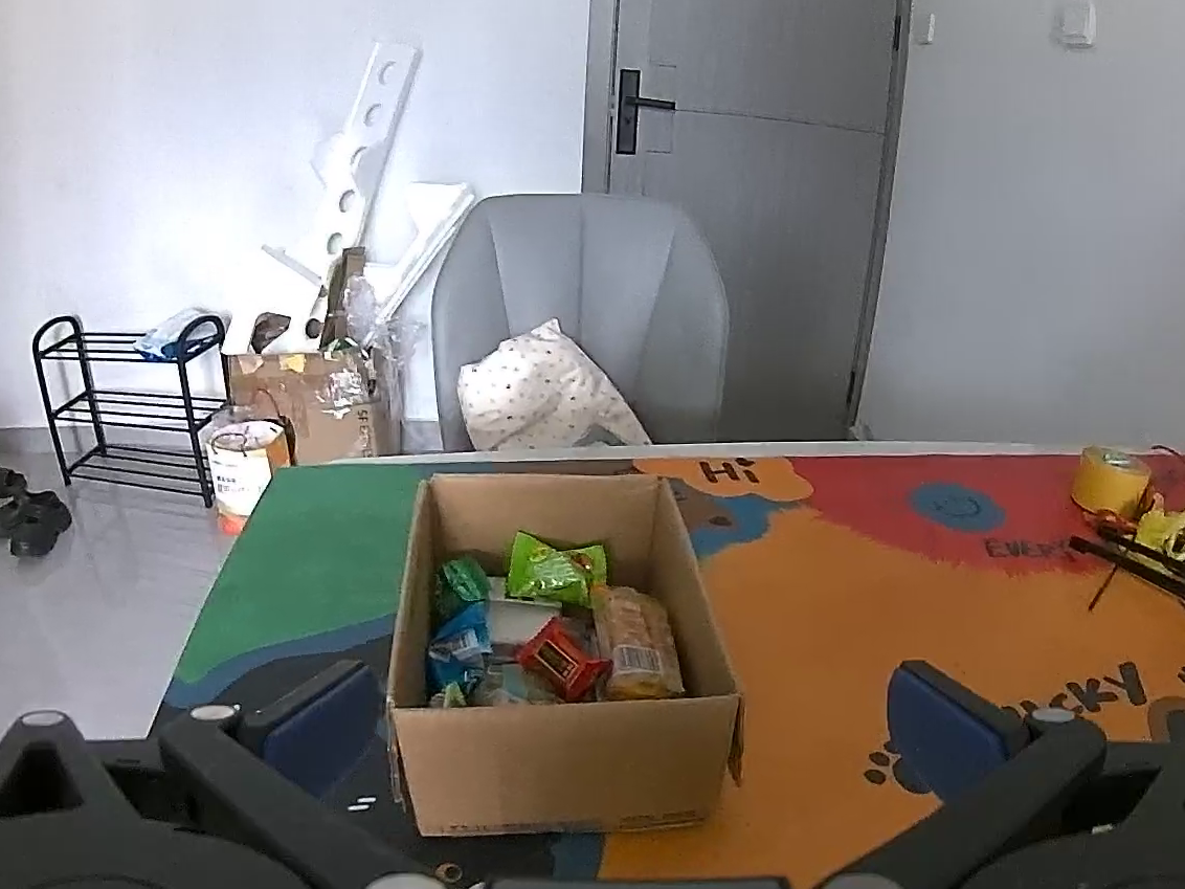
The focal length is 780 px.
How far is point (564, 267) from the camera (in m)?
1.26
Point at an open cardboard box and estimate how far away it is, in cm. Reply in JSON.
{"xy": [565, 756], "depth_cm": 33.1}
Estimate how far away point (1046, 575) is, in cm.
61.0
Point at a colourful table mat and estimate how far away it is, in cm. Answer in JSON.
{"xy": [853, 641], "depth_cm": 52.9}
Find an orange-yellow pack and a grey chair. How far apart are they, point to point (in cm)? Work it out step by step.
Orange-yellow pack: at (639, 646), depth ≈ 41.2 cm
Grey chair: at (581, 316), depth ≈ 128.6 cm
Difference across the image ≈ 37.6 cm
Depth difference = 128.6 - 41.2 = 87.4 cm
Distance = √(difference across the image² + depth difference²) = √(37.6² + 87.4²) = 95.1 cm
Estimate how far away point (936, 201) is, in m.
1.82
